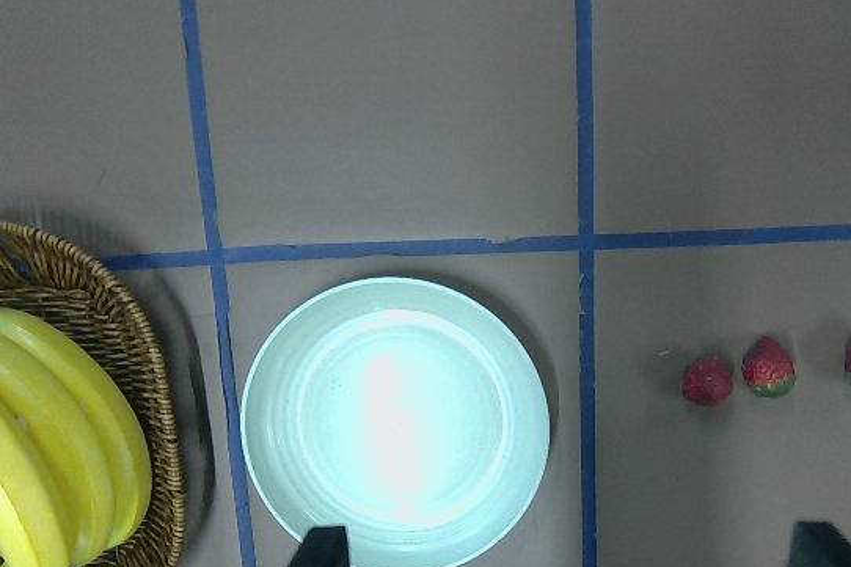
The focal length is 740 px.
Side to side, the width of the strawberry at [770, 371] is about 0.034 m.
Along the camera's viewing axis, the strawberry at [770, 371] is 0.453 m out.
